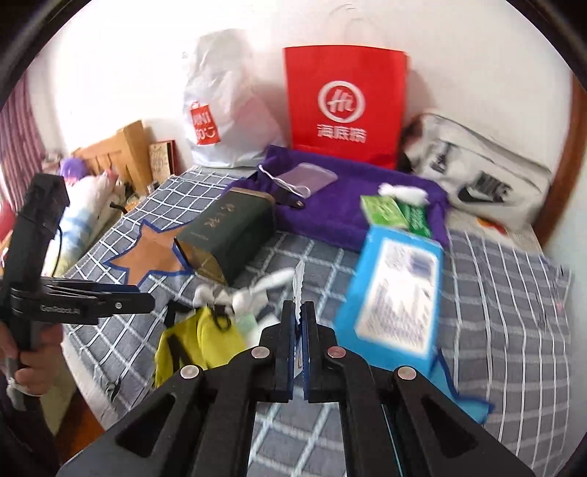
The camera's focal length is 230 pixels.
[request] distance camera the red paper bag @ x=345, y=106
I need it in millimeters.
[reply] The camera is separated from the red paper bag @ x=345, y=106 by 351 millimeters.
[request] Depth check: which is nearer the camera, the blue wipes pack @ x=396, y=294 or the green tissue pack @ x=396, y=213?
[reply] Of the blue wipes pack @ x=396, y=294 and the green tissue pack @ x=396, y=213, the lower depth value goes to the blue wipes pack.
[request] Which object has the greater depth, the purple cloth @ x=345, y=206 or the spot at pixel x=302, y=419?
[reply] Between the purple cloth @ x=345, y=206 and the spot at pixel x=302, y=419, the more distant from the lens is the purple cloth @ x=345, y=206.
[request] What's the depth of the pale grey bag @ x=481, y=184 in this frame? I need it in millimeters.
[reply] The camera is separated from the pale grey bag @ x=481, y=184 by 303 millimeters.
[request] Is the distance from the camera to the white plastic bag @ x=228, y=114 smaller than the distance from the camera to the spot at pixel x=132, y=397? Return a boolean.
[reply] false
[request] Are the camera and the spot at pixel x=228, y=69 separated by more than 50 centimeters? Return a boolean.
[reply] false
